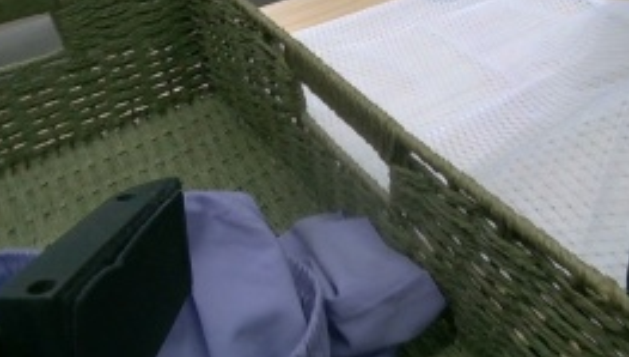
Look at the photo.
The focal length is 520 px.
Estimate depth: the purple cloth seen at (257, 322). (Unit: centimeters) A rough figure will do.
20 cm
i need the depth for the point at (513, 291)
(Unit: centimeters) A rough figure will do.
19 cm
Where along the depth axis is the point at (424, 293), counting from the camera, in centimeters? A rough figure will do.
24 cm
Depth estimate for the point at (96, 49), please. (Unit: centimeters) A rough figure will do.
35 cm
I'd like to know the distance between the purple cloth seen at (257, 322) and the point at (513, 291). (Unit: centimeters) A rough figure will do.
10 cm
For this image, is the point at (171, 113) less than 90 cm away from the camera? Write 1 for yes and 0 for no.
1
